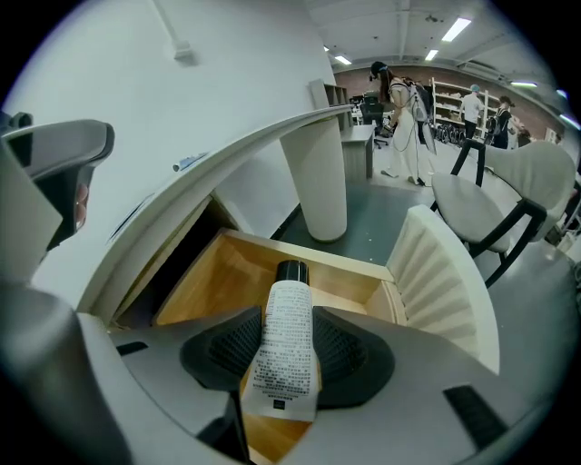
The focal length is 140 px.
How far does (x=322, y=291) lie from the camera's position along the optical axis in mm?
225

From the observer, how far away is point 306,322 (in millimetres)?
94

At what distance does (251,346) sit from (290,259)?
0.388 feet

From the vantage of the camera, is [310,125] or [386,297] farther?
[310,125]

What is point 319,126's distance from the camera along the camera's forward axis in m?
0.446

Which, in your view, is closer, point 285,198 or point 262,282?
point 262,282

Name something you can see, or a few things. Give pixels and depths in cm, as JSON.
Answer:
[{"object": "white makeup tube", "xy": [291, 318], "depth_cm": 9.3}, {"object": "open wooden drawer", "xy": [213, 281], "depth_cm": 25.9}]

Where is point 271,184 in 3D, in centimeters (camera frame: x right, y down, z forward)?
(-11.0, -36.9, 89.2)

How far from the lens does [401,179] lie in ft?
4.897

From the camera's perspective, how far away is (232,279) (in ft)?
0.958

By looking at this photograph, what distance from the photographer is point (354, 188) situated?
1.255 m

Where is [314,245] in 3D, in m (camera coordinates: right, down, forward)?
(0.183, 0.045, 0.941)

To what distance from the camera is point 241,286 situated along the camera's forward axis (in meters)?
0.279

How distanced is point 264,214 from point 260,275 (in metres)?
0.683

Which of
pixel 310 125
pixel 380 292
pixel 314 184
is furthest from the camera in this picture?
pixel 314 184

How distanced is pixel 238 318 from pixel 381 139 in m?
4.319

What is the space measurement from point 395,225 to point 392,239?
0.140m

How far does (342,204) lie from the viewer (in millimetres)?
760
